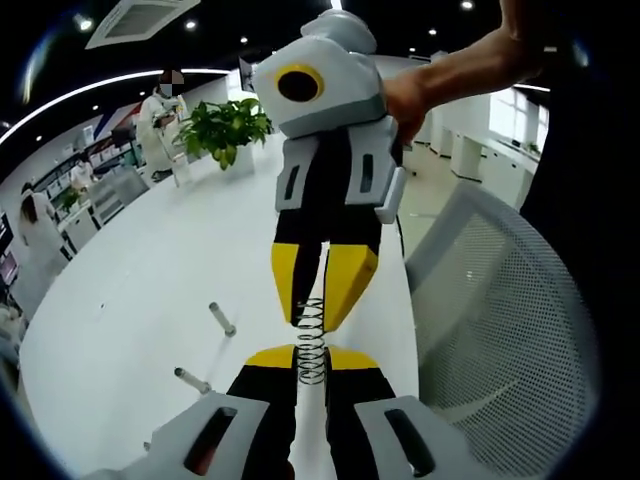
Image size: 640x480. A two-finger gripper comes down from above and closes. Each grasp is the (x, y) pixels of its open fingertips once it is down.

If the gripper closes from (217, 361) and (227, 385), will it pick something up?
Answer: No

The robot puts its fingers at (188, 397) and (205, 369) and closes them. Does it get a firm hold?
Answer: Yes

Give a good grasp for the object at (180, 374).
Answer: [[188, 402], [199, 361]]

